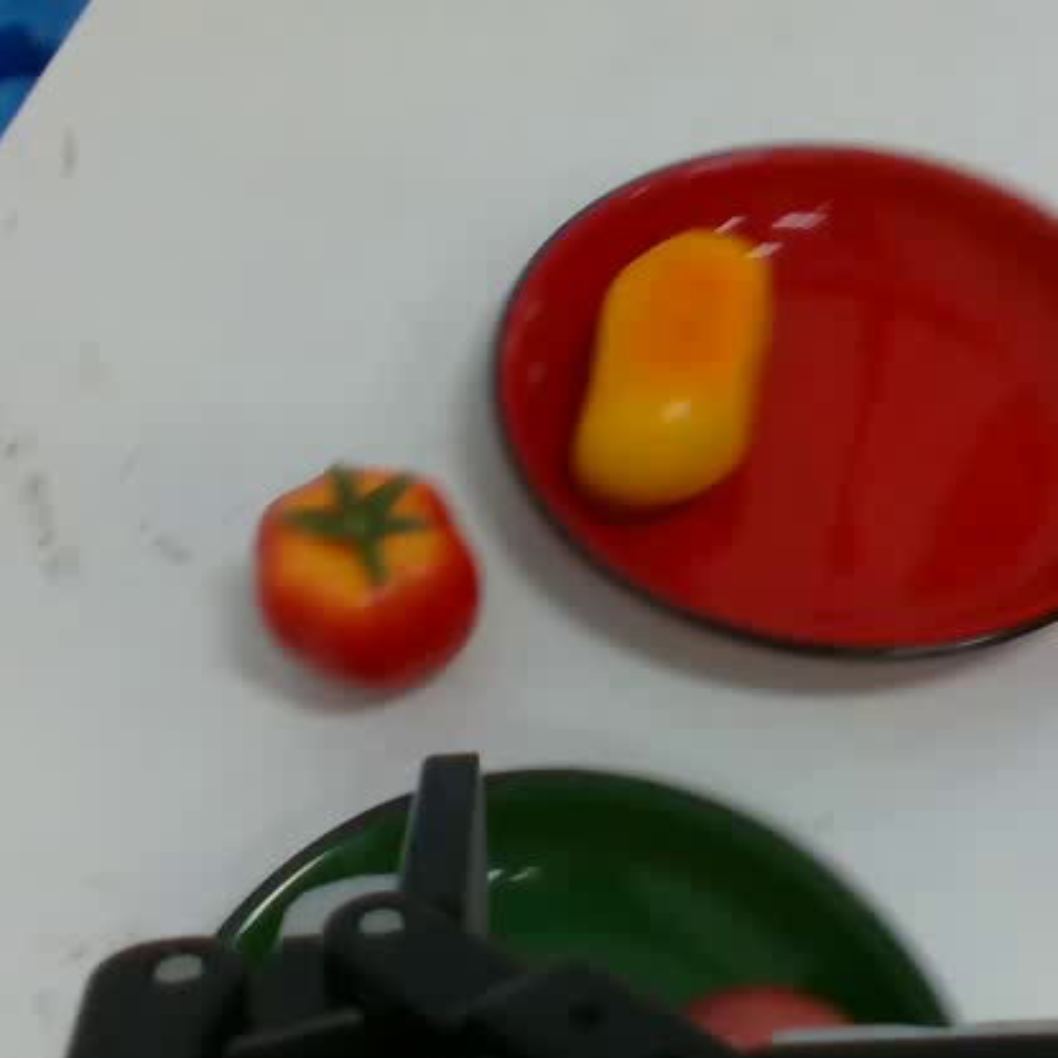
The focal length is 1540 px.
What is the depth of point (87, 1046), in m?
0.12
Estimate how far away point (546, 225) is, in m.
0.63
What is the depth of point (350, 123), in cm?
66.9
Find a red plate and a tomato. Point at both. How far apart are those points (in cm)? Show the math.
Red plate: pixel (967, 455), depth ≈ 54.4 cm
Tomato: pixel (368, 569), depth ≈ 45.7 cm
Gap across the image ≈ 20.4 cm
Depth gap = 54.4 − 45.7 = 8.7 cm
Straight-line distance = √(gap across the image² + depth gap²) = √(20.4² + 8.7²) = 22.2 cm
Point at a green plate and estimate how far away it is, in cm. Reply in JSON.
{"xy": [646, 880], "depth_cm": 44.3}
